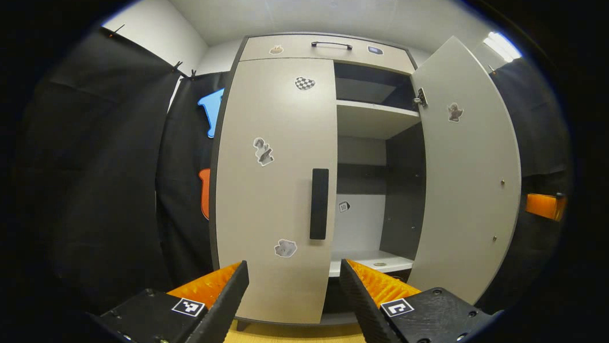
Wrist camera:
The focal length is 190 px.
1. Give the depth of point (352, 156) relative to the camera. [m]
0.638 m
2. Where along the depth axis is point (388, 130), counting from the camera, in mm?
525 mm
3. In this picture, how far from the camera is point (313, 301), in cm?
31.2 cm
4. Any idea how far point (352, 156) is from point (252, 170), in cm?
40.6 cm
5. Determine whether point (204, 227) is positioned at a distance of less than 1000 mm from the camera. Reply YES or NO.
YES
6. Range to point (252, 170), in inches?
13.4 in
